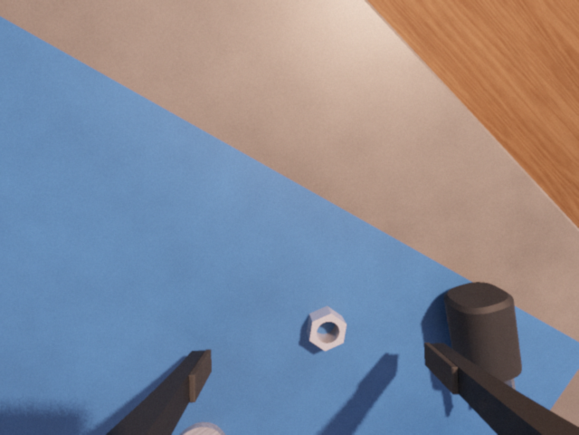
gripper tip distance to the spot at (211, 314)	0.052 meters.
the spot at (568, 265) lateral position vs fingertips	Right: 0.130 meters.
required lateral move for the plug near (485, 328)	Right.
